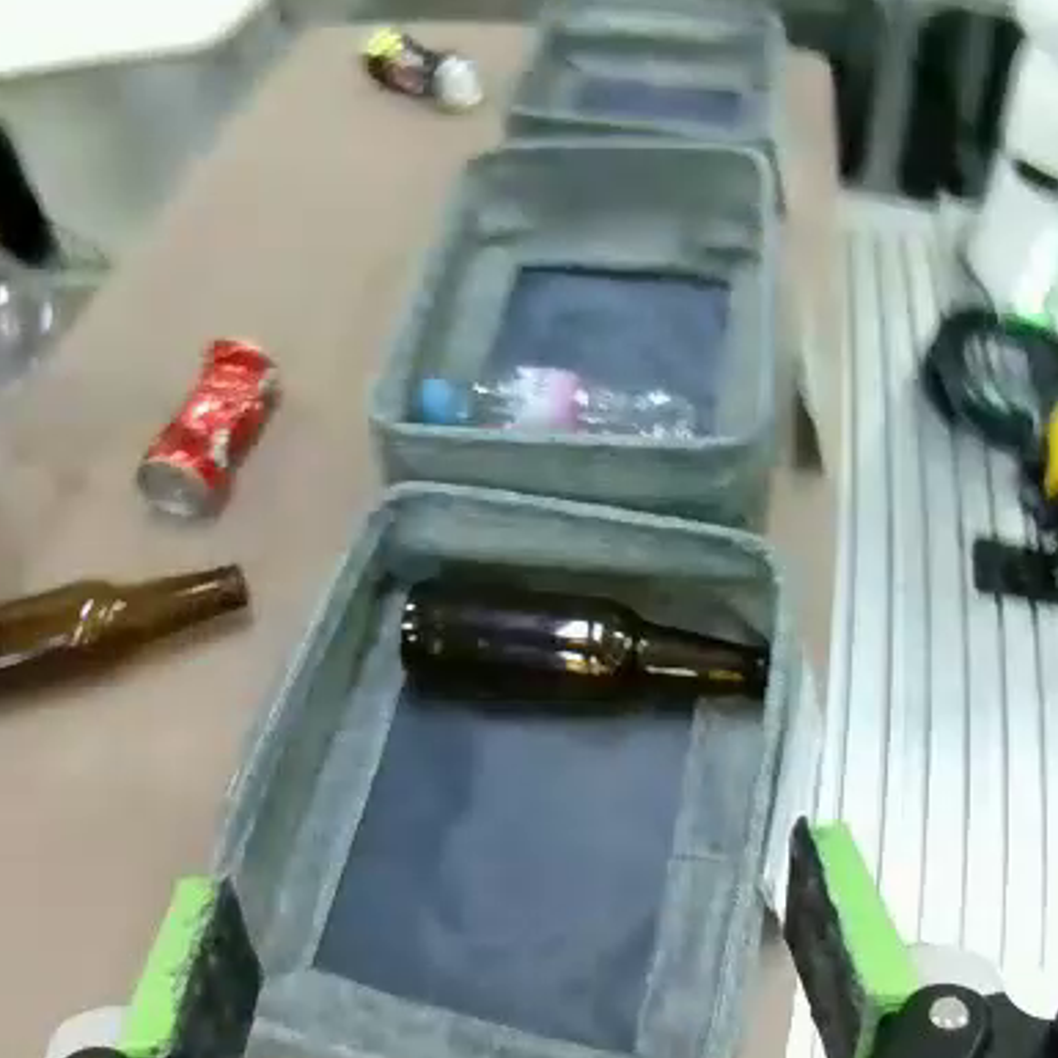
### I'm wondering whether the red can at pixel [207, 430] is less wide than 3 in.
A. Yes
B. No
A. Yes

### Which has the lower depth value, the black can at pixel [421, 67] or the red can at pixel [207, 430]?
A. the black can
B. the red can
B. the red can

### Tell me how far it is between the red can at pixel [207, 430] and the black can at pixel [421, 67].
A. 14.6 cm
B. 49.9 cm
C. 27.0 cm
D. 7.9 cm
B. 49.9 cm

